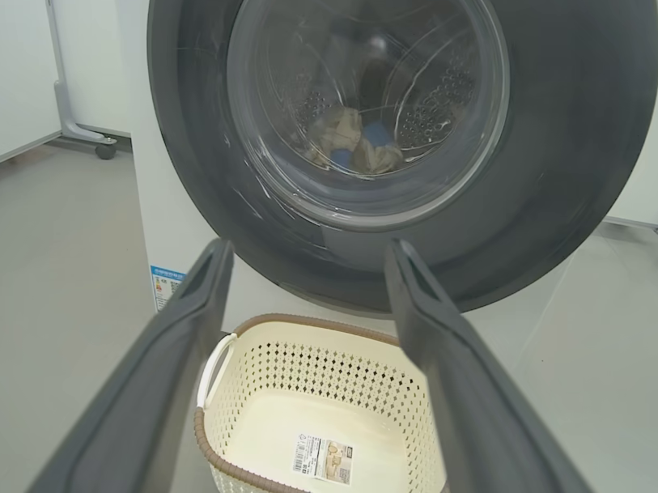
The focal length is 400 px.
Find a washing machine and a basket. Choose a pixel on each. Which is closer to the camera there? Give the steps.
Washing machine: at (345, 30), depth ≈ 45.3 cm
Basket: at (313, 418), depth ≈ 57.3 cm
Depths: 45.3 < 57.3
Answer: washing machine
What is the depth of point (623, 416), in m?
0.62
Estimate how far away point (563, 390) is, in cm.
65.9
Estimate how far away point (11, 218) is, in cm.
96.9
